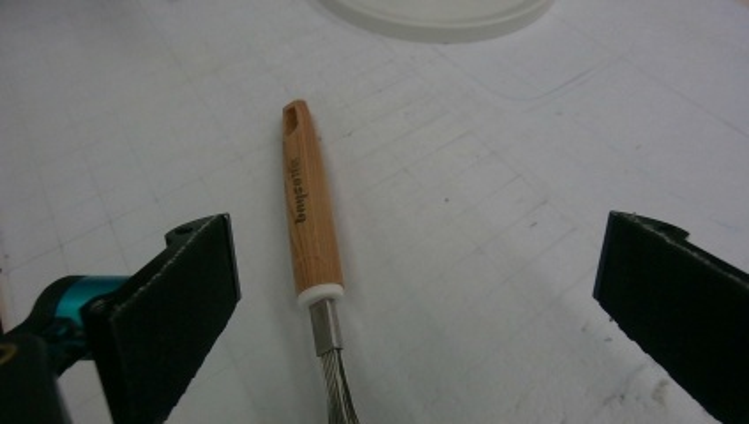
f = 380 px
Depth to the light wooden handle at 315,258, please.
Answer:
approx. 15.6 centimeters
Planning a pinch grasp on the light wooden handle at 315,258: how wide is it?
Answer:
approx. 1.9 centimeters
